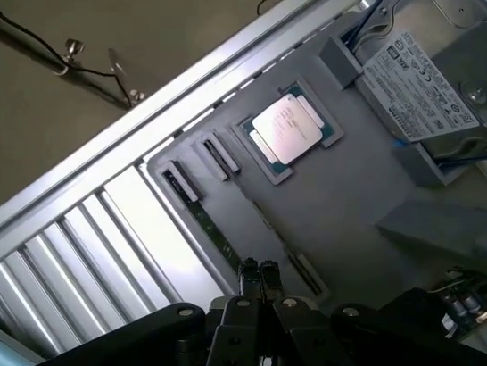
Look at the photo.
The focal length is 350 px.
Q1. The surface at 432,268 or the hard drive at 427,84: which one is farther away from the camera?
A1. The surface at 432,268 is more distant.

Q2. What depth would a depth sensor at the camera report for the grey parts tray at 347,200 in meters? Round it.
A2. Approximately 0.27 m.

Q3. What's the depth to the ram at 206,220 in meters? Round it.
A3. I'd estimate 0.26 m.

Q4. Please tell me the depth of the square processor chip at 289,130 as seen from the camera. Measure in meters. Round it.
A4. The camera is 0.26 m from the square processor chip at 289,130.

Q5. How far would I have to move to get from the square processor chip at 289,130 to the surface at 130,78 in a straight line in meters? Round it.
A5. Around 0.97 m.

